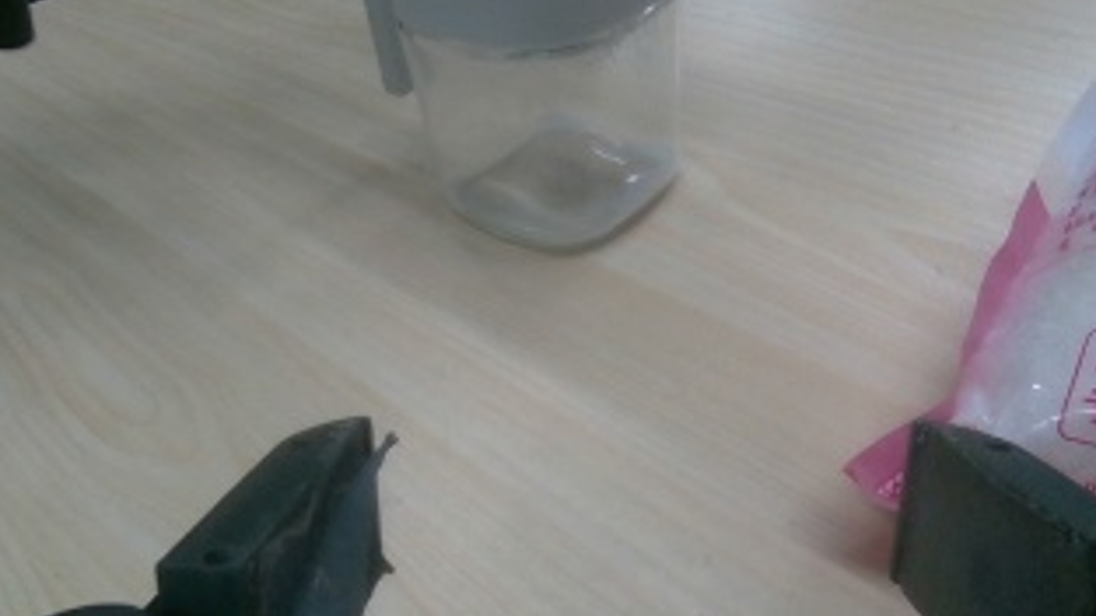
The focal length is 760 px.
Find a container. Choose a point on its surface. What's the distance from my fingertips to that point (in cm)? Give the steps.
Where the fingertips would meet: pixel (625, 453), depth ≈ 11.2 cm
Container: pixel (537, 68), depth ≈ 20.3 cm
Ahead = object depth - fingertip depth = 20.3 - 11.2 = 9.1 cm
Right of the fingertips ≈ -1.6 cm
Down from the fingertips ≈ -9.8 cm
Straight-line distance = sqrt(ahead^2 + right^2 + down^2) = sqrt(9.1^2 + (-1.6)^2 + (-9.8)^2) = 13.5 cm
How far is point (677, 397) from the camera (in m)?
0.20
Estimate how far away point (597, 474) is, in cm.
19.2
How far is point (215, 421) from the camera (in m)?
0.22
